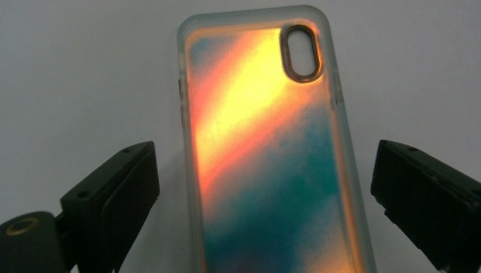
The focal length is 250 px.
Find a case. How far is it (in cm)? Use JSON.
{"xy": [267, 159], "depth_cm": 11.9}
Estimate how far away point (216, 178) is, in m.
0.12
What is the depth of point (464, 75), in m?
0.13
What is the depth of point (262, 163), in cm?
11.8
